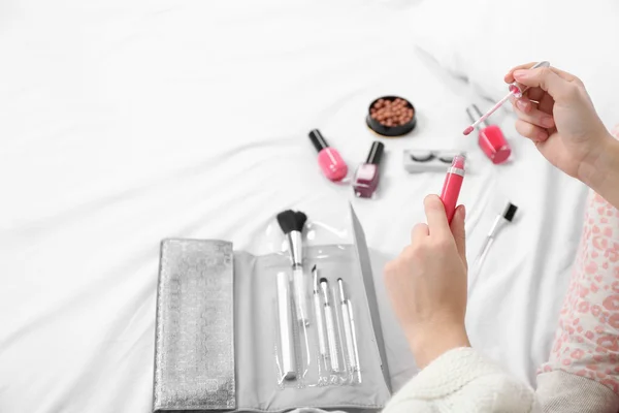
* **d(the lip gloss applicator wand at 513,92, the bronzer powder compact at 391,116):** 23.7 centimeters
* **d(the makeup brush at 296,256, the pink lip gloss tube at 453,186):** 22.2 centimeters
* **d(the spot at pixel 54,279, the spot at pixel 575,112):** 53.7 centimeters
